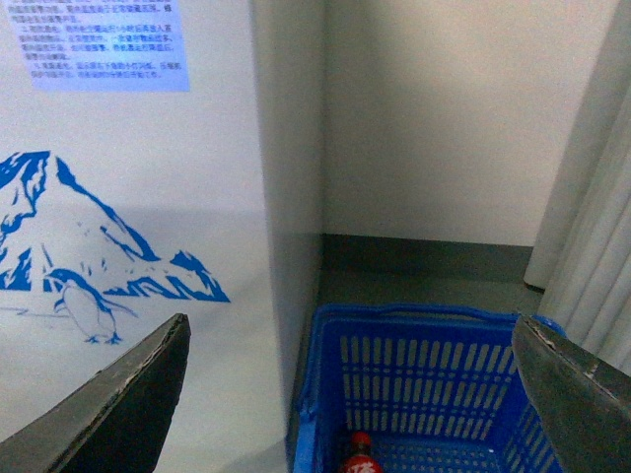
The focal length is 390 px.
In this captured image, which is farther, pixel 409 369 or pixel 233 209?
pixel 409 369

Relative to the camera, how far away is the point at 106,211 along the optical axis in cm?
26.8

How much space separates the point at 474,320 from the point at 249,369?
0.313 metres

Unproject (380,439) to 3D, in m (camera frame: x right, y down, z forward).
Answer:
(0.103, 0.320, 0.628)

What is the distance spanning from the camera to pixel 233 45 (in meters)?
0.214

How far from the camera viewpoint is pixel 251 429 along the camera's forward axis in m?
0.397

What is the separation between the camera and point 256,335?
322 mm

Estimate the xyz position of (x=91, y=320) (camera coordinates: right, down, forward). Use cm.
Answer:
(-18.6, 6.6, 32.2)

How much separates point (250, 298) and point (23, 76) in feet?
0.655

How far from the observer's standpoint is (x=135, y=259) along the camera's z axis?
287 millimetres

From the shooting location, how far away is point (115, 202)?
26.4cm

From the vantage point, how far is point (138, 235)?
0.275 m

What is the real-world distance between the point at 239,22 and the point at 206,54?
0.025m

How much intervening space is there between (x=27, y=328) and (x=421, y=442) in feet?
1.851

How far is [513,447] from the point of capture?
56.9cm

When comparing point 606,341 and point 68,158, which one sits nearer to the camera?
point 68,158

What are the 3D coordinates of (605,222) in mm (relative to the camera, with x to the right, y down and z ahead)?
(476, -31, 639)

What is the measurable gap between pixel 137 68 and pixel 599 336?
0.743 m

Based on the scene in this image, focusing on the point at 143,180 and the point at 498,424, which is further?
the point at 498,424

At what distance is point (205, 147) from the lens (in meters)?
0.242

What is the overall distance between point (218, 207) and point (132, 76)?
9.1 centimetres
